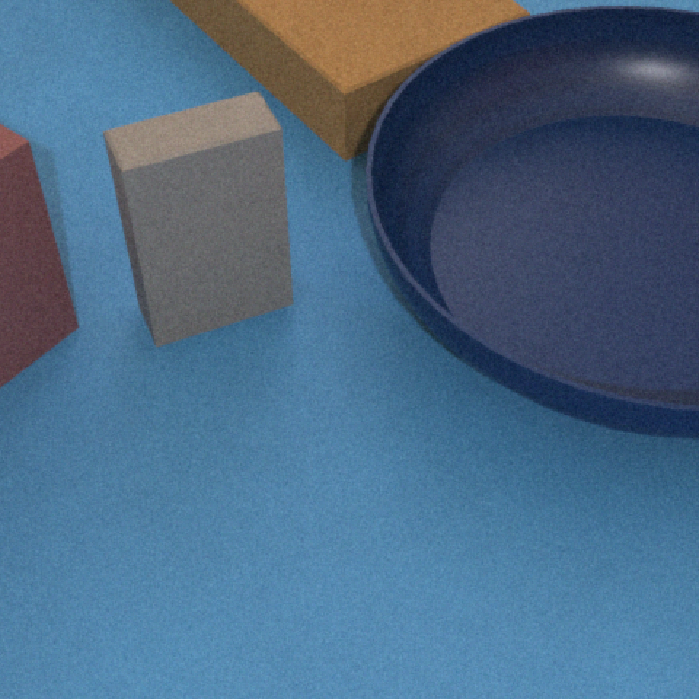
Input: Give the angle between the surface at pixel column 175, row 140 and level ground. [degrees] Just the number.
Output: 0
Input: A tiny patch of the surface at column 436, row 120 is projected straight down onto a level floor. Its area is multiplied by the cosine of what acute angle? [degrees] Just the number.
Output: 56
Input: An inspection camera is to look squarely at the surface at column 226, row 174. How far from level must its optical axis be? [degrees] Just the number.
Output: 0
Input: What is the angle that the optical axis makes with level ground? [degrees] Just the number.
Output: 49
